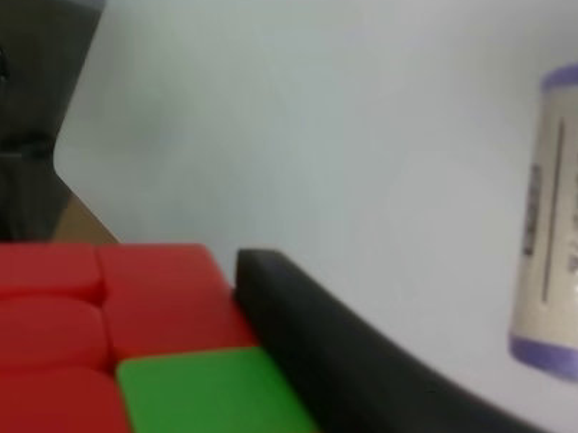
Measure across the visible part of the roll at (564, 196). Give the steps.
Actual size: about 12.5 cm
Edge pixels: (564, 66), (564, 379)
Size in pixels = 379 - 66 = 313 px
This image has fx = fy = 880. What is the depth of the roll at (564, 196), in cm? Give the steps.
Distance from the camera = focal length * actual size / size in pixels = 880 * 12.5 / 313 = 35.1 cm
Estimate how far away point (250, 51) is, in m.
0.620
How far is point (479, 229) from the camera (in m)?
0.427
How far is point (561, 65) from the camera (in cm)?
41.0
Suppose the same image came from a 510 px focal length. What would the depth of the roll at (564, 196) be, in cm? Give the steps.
Distance from the camera = focal length * actual size / size in pixels = 510 * 12.5 / 313 = 20.4 cm
